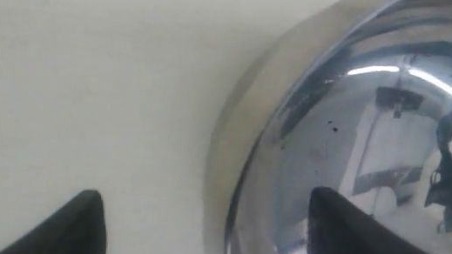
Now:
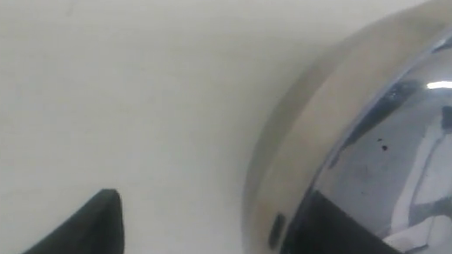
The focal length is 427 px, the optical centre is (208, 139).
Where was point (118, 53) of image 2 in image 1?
[90, 40]
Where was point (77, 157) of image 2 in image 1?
[53, 136]
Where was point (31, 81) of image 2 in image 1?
[9, 64]
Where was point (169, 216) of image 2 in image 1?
[139, 192]
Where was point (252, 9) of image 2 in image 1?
[214, 1]
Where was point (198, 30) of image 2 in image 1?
[164, 19]
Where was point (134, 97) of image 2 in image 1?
[105, 81]
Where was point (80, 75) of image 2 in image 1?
[55, 59]
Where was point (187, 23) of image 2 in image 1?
[154, 13]
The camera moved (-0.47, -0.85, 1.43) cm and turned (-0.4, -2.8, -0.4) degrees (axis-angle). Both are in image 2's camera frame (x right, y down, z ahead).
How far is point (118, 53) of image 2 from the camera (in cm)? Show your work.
Match in image 1: (90, 40)
Lens distortion: small
With the camera's turn undone = (90, 40) rotated by (0.4, 2.8, 0.4) degrees = (113, 37)
Parallax in y = 37 − 53 = -16 px
Pixels from centre = 37 − 139 = -102 px
Depth = (focal length × move down − pixels from centre × move ahead) ÷ parallax = (427 × (-0.85) − (-102) × 1.43) ÷ (-16) = (-362.95 − (-145.86)) ÷ (-16) = -217.09 ÷ (-16) = 13.6 cm
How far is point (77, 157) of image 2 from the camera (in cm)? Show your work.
Match in image 1: (53, 136)
Lens distortion: small
With the camera's turn undone = (53, 136) rotated by (0.4, 2.8, 0.4) degrees = (76, 132)
Parallax in y = 132 − 157 = -25 px
Pixels from centre = 132 − 139 = -7 px
Depth = (focal length × move down − pixels from centre × move ahead) ÷ parallax = (427 × (-0.85) − (-7) × 1.43) ÷ (-25) = (-362.95 − (-10.01)) ÷ (-25) = -352.94 ÷ (-25) = 14.1 cm
